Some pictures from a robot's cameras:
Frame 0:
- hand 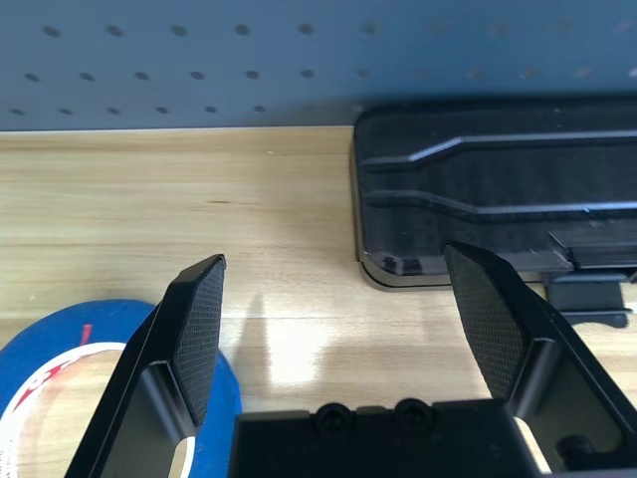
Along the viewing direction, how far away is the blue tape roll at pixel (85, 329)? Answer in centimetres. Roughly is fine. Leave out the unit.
18
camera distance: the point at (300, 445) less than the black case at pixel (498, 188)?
Yes
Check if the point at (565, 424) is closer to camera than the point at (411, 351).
Yes
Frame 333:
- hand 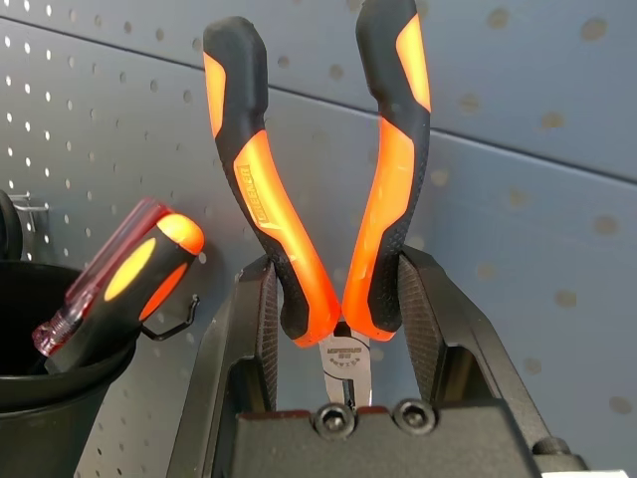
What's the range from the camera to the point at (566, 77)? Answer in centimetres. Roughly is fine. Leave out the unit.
12
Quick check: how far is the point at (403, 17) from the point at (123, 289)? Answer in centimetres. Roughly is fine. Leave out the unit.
15
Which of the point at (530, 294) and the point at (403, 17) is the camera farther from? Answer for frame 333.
point at (530, 294)
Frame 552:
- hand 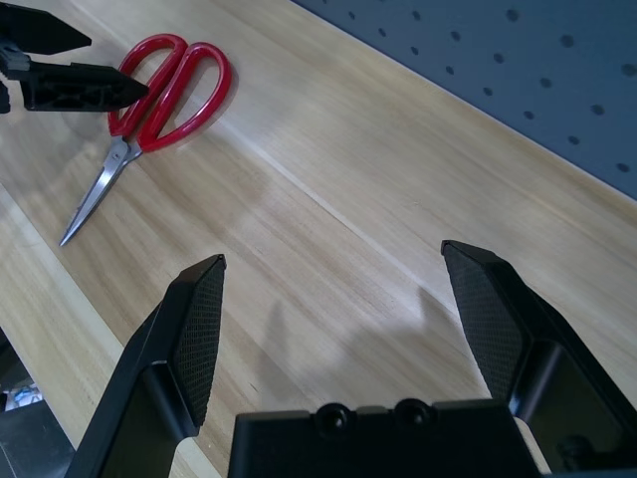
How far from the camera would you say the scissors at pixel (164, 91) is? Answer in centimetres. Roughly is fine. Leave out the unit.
25
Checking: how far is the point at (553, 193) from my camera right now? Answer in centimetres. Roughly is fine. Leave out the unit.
20
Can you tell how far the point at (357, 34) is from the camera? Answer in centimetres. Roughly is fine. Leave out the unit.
24
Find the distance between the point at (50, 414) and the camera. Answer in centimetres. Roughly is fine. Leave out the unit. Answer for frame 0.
18
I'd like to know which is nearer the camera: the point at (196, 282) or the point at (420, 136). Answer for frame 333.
point at (420, 136)
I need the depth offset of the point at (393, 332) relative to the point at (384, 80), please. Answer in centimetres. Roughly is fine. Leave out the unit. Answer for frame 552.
-4
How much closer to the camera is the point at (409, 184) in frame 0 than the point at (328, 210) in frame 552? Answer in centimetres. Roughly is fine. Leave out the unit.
3
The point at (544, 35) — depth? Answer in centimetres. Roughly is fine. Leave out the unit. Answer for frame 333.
12
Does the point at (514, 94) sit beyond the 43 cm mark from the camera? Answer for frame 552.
No
